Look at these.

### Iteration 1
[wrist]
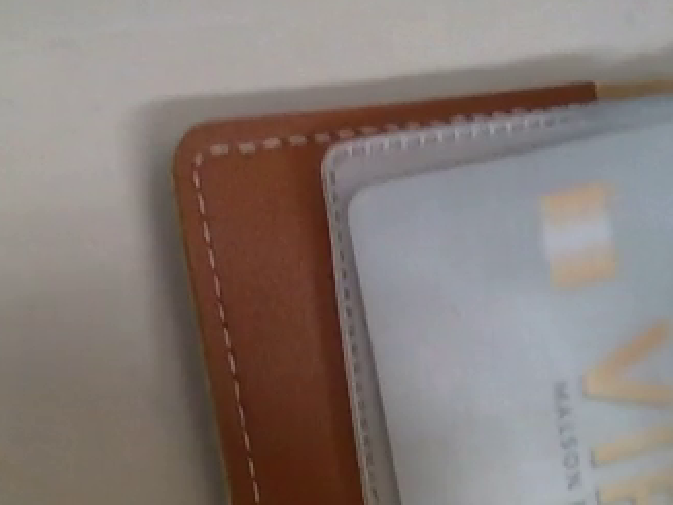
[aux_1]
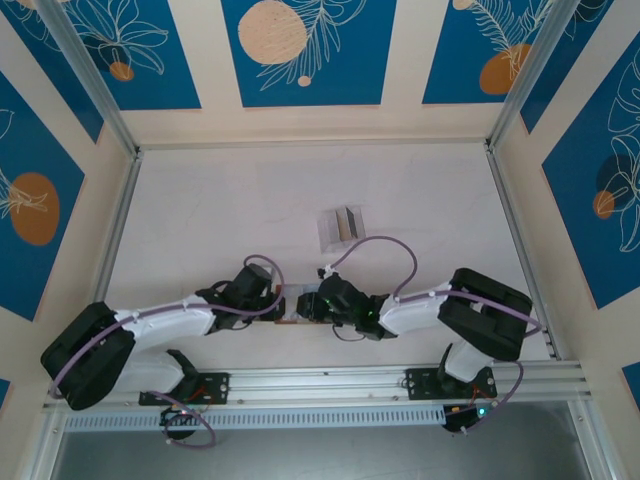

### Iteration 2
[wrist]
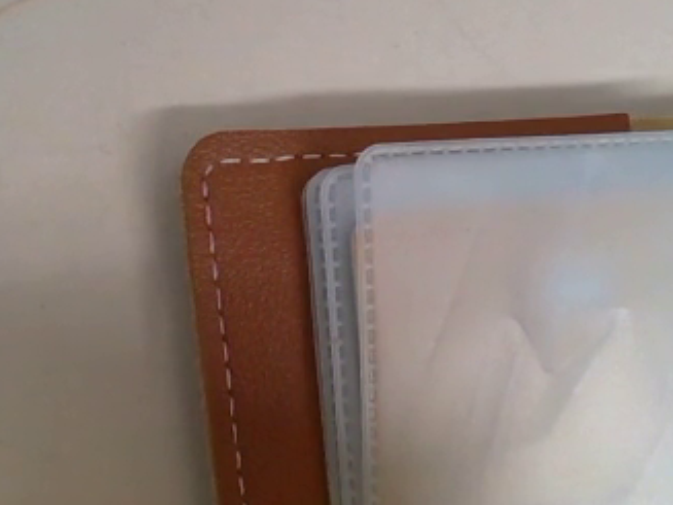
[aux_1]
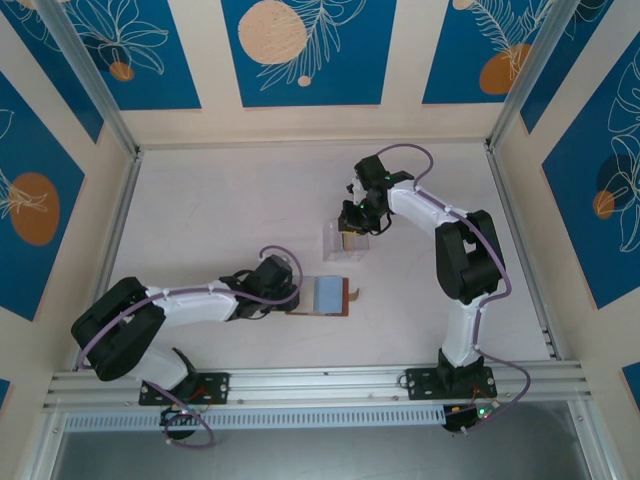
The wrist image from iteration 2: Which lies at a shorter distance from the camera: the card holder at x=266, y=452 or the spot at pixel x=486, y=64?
card holder at x=266, y=452

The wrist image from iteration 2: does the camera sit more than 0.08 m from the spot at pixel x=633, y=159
Yes

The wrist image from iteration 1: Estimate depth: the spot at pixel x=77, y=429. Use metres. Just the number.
0.09

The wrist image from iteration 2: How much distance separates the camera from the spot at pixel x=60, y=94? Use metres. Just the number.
0.09

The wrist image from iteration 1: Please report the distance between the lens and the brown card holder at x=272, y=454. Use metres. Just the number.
0.09

